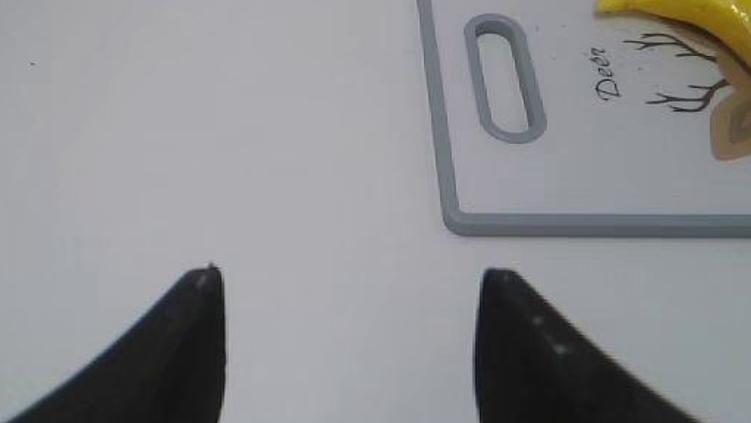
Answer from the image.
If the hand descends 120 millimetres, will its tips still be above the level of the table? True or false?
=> True.
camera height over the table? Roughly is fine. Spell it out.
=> Three hundred thirty millimetres.
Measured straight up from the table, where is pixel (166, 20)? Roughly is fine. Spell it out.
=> Zero millimetres.
